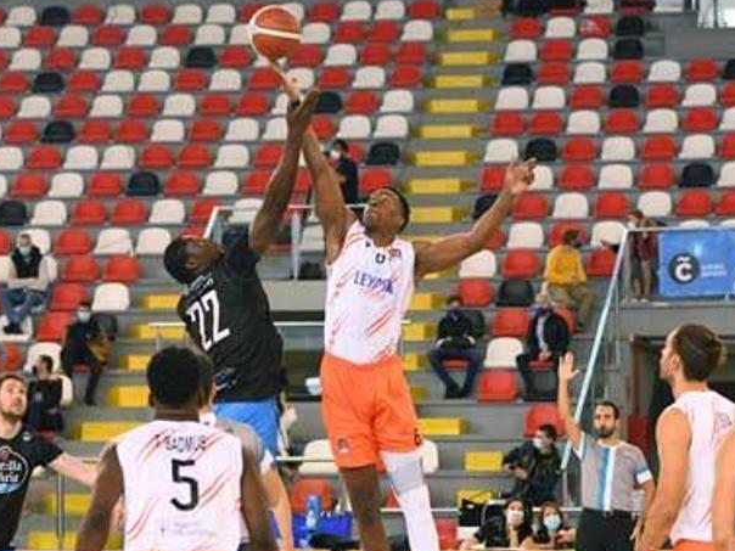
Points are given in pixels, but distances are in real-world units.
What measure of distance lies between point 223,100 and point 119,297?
5.54m

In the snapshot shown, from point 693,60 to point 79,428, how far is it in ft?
36.8

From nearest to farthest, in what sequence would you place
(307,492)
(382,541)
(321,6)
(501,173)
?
(382,541) < (307,492) < (501,173) < (321,6)

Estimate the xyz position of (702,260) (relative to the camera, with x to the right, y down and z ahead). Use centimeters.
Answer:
(356, -16, 2546)

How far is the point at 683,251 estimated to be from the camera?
2539cm

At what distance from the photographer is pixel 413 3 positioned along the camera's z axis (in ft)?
118

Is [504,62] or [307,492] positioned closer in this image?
[307,492]

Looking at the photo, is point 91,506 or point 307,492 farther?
point 307,492

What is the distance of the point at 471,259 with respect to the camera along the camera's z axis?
1095 inches

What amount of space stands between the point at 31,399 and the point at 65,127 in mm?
7753

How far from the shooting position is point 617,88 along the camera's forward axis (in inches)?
1263

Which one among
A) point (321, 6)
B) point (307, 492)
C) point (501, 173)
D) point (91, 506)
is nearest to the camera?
point (91, 506)

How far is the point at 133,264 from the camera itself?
29155mm

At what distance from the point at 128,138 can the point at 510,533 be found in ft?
40.3

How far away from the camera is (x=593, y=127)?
3130cm

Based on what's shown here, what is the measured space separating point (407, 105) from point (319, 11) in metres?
3.91

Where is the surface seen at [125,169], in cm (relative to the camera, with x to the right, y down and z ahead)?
(-320, -140, 3164)

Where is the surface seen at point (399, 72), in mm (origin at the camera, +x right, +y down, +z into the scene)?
(452, -2847, 33504)

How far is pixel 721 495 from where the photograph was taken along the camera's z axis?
9836 millimetres

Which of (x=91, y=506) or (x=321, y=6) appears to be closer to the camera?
(x=91, y=506)

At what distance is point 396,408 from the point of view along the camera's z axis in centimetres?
1288

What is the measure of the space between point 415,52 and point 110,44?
4744 mm

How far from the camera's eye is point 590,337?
2638 centimetres
